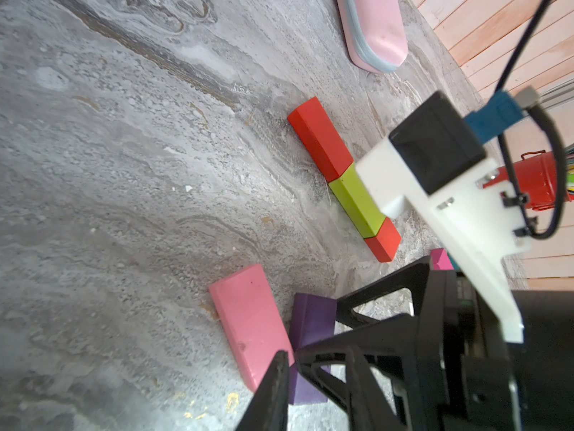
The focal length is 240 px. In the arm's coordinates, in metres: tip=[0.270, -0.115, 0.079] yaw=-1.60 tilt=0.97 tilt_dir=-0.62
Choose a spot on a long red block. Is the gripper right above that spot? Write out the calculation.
Long red block: at (320, 137)
Going straight down, the gripper lands at: (259, 340)
Gap right in the picture: about 0.041 m
Gap up in the picture: about 0.135 m
Picture right, in the arm's axes = (cos(yaw), sin(yaw)) = (cos(-1.60), sin(-1.60)) = (-0.029, -1.000)
Picture up, in the arm's axes = (-sin(yaw), cos(yaw)) = (1.000, -0.029)
Move = gap right * picture right + gap up * picture up = 0.041 * (-0.029, -1.000) + 0.135 * (1.000, -0.029) = (0.134, -0.045) m
Goal = tip + move = (0.270, -0.115) + (0.134, -0.045) = (0.404, -0.160) m
Distance to move = sqrt(0.134^2 + (-0.045)^2) = 0.141 m
Lined up (within 0.02 m)? 0.141 >= 0.02, so no
